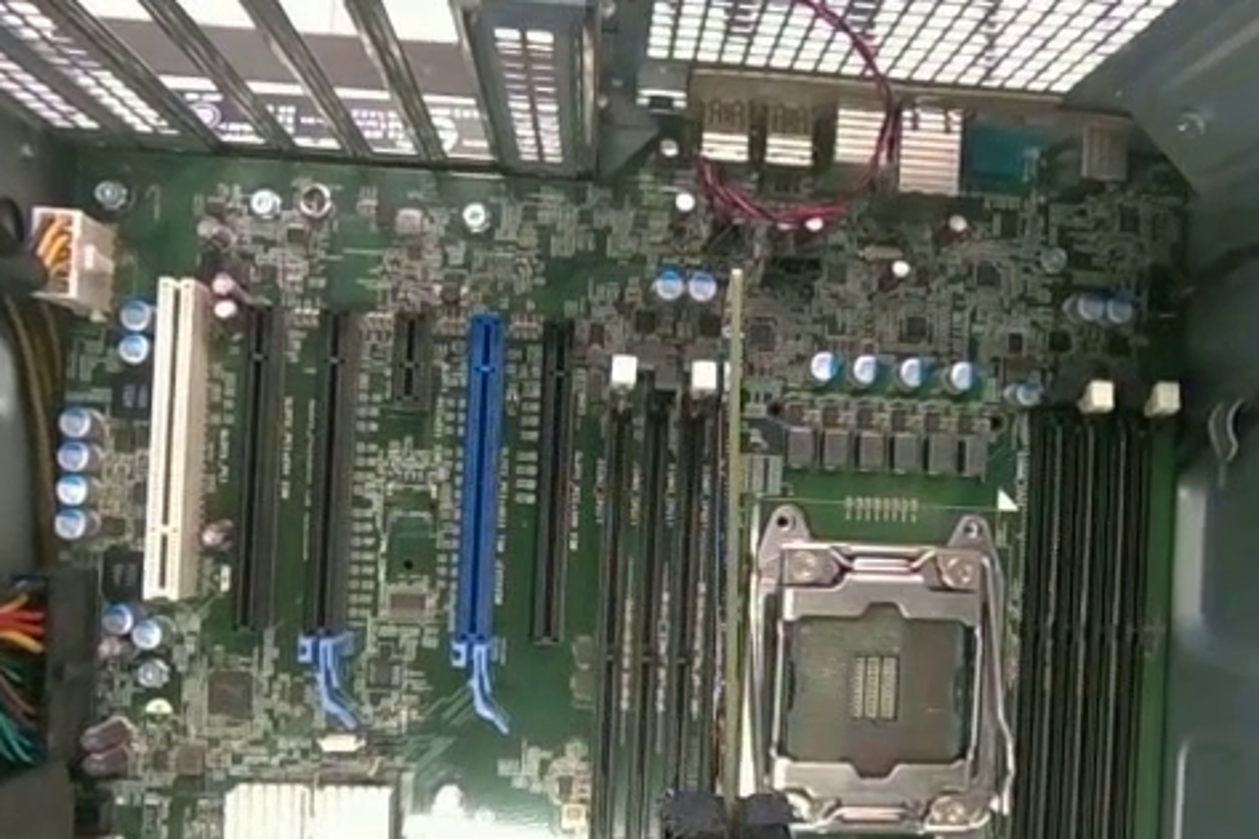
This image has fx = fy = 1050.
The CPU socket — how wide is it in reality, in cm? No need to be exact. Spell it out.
Eight centimetres
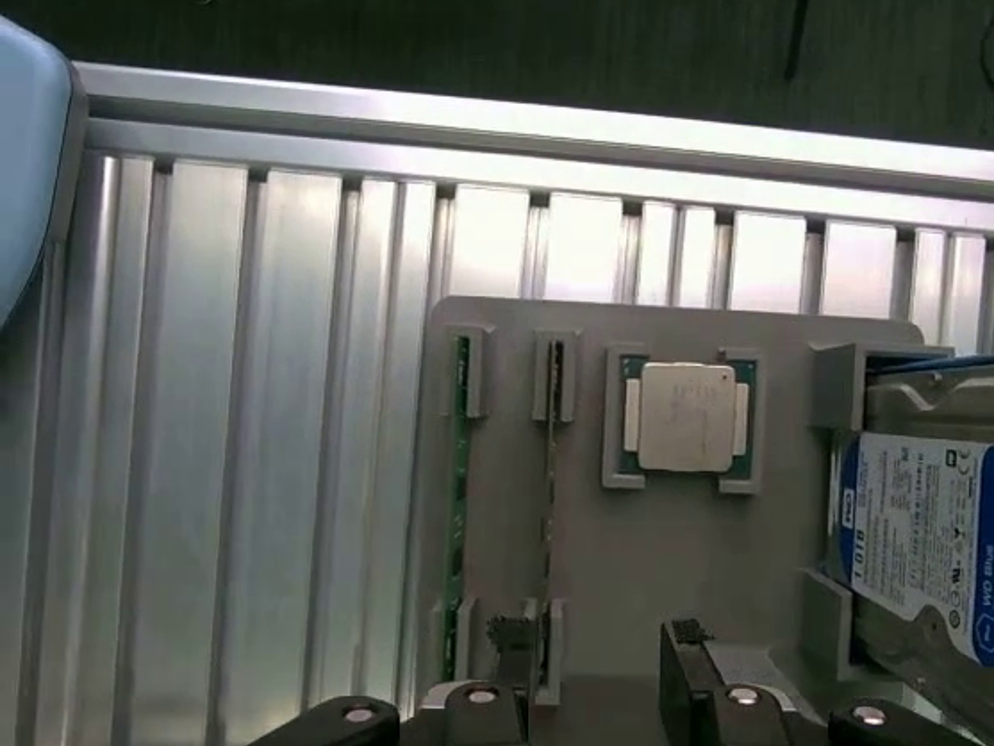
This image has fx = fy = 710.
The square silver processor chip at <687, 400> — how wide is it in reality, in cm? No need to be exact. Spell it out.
Four centimetres
